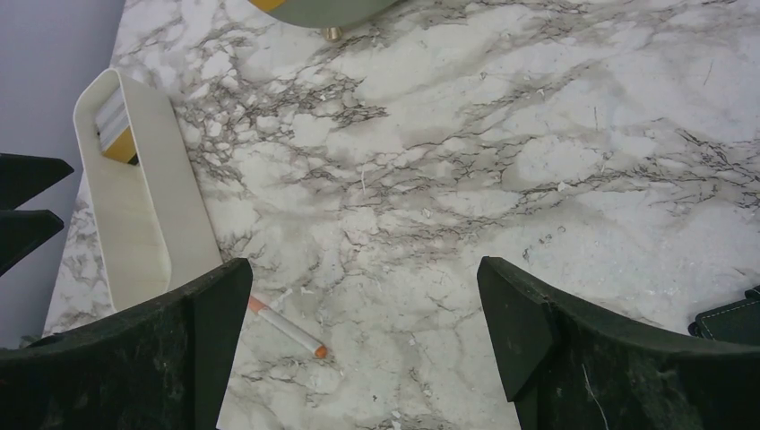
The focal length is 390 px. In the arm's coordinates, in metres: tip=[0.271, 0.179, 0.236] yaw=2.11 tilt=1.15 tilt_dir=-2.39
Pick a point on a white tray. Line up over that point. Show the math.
White tray: at (180, 250)
Where the gripper would land: (479, 288)
Gap right in the image ≈ -0.309 m
Gap up in the image ≈ 0.048 m
Image right, in the arm's axes = (cos(yaw), sin(yaw)) = (cos(2.11), sin(2.11)) = (-0.513, 0.858)
Image up, in the arm's axes = (-sin(yaw), cos(yaw)) = (-0.858, -0.513)
Move = gap right · image right + gap up · image up = -0.309 · (-0.513, 0.858) + 0.048 · (-0.858, -0.513) = (0.117, -0.290) m
Goal = tip + move = (0.271, 0.179) + (0.117, -0.290) = (0.388, -0.111) m
Distance to move = √(0.117² + (-0.290)²) = 0.313 m
Lined up already (within 0.02 m)? 0.313 ≥ 0.02, so no
